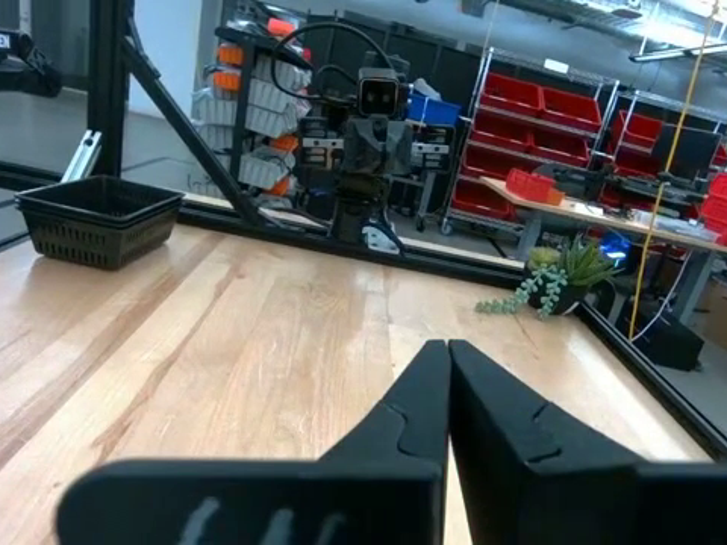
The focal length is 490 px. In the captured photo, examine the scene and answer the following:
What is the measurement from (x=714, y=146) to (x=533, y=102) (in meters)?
1.526

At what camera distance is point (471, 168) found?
444.8 cm

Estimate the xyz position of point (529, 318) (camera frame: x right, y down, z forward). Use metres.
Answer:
(0.230, 0.064, 0.662)

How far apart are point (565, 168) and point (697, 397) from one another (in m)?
1.667

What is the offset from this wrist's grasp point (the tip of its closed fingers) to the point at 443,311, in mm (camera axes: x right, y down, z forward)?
(85, 31, 515)

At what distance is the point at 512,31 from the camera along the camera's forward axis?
4.386 metres

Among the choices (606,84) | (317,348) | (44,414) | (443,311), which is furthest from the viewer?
(606,84)

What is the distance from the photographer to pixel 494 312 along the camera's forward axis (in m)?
0.654

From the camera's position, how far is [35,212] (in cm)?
51.6

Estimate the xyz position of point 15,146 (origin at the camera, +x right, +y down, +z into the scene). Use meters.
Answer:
(-2.085, -0.762, 3.071)

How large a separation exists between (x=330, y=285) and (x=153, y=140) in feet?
14.094

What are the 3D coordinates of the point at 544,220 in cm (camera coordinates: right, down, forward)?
(109.9, -31.7, 288.9)

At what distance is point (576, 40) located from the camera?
4370mm

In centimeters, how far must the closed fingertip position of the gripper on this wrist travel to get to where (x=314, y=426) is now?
27.9

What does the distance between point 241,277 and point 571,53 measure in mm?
4795

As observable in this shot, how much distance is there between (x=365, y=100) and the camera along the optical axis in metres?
0.580

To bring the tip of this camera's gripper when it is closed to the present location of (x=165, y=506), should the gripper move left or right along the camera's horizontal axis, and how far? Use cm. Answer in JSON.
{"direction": "left", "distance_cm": 3.2}

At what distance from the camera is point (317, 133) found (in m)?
0.574

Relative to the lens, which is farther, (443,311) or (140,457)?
(443,311)

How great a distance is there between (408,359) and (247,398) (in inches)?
6.78

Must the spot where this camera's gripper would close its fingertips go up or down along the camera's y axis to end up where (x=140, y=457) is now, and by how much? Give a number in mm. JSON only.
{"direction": "down", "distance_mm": 94}

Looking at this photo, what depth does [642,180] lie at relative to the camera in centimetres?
340.0

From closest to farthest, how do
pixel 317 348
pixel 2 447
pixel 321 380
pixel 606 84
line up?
1. pixel 2 447
2. pixel 321 380
3. pixel 317 348
4. pixel 606 84

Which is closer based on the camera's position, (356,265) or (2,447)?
(2,447)

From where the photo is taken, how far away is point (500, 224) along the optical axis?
4635 mm

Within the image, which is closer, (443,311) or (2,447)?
(2,447)

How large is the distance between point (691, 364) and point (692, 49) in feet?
10.357
